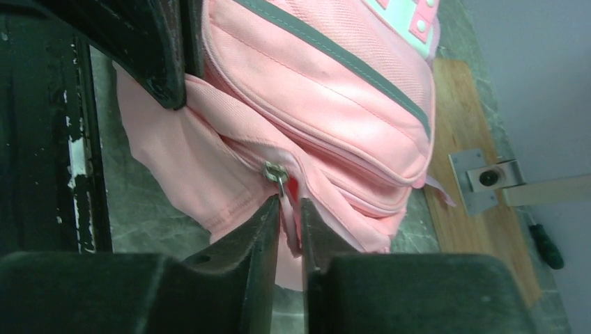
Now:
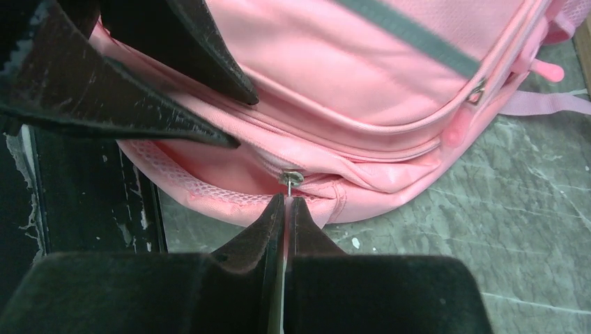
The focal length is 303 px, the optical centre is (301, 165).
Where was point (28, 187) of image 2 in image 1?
out of view
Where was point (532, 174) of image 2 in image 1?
hidden
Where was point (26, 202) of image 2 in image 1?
out of view
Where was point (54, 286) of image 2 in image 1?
on the gripper
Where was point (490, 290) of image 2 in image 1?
hidden
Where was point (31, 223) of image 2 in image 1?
out of view
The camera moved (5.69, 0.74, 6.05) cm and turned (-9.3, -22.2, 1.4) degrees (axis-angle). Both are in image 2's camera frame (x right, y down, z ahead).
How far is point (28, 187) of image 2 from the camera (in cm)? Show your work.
In image 1: out of view, so can't triangulate
Estimated depth ~ 19.4 cm
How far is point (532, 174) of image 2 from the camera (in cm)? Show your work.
In image 1: hidden, so can't triangulate
Estimated depth ~ 26.0 cm
